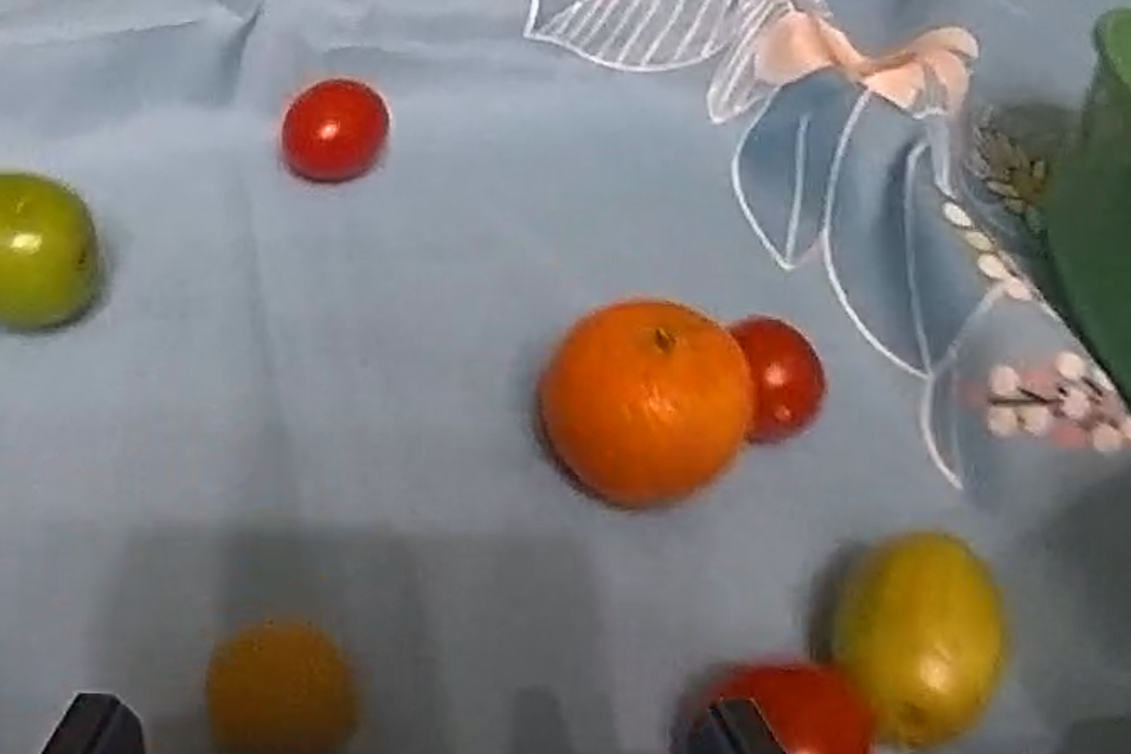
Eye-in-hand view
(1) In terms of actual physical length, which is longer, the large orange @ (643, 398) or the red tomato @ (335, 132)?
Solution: the large orange
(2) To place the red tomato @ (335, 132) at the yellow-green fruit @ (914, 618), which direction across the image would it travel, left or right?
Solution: right
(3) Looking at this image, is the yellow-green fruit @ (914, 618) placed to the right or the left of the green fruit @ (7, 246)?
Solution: right
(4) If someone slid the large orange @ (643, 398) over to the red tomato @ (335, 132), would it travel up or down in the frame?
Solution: up
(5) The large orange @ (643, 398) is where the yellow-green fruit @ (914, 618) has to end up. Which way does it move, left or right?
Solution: left
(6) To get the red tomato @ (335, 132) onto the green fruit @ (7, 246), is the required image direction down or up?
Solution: down
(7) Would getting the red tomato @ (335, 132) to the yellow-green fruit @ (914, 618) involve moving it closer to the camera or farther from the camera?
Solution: closer
